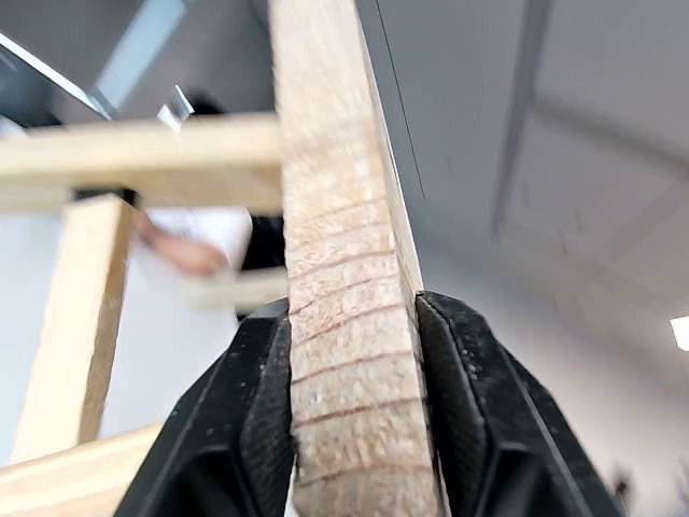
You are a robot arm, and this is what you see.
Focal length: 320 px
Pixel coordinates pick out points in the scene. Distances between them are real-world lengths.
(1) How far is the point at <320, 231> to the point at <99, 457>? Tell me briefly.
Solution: ~9 centimetres
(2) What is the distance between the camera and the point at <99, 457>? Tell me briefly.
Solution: Estimated at 9 centimetres.
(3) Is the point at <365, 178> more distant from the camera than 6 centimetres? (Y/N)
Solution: Y.
